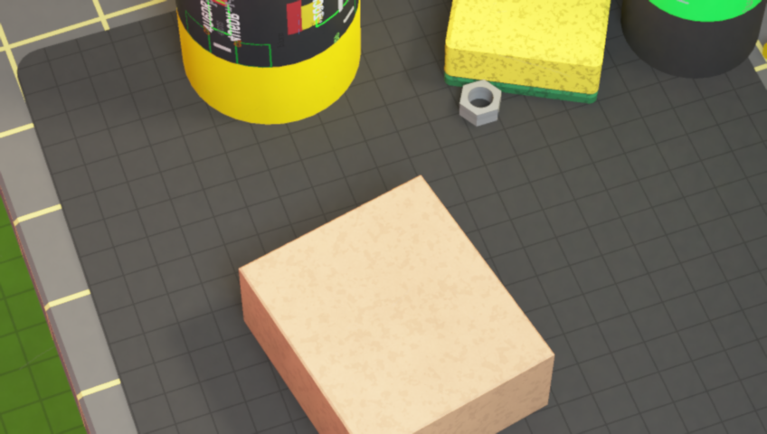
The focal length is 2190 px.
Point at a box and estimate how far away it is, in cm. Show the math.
Location: (395, 325)
Edges: (297, 400), (491, 271)
Size in the image = √((491 − 297)² + (400 − 271)²) = 233 px
Actual size ≈ 9.0 cm
Distance from the camera = focal length × actual size ÷ size in the image = 2190 × 9.0 ÷ 233 = 84.6 cm
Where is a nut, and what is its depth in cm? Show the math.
Location: (484, 93)
Edges: (476, 126), (484, 79)
Size in the image = √((484 − 476)² + (126 − 79)²) = 48 px
Actual size ≈ 2.0 cm
Distance from the camera = focal length × actual size ÷ size in the image = 2190 × 2.0 ÷ 48 = 91.2 cm
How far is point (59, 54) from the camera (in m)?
0.937
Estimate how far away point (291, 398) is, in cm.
84.9
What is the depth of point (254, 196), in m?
0.899
